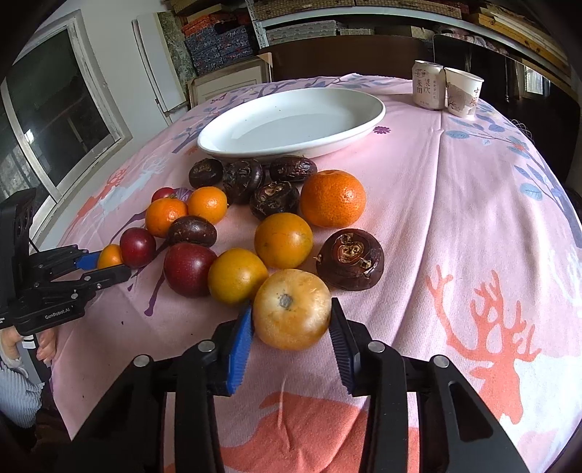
The plate at column 291, row 124 is at a depth of 294 millimetres.
The camera sees the small orange at column 109, row 255 at a depth of 166 millimetres.
Of the surface at column 147, row 262 and the drink can at column 428, row 89, the one in front from the camera's view is the surface at column 147, row 262.
The distance between the lens and the pale yellow-orange fruit at column 292, row 309 is 101 millimetres.
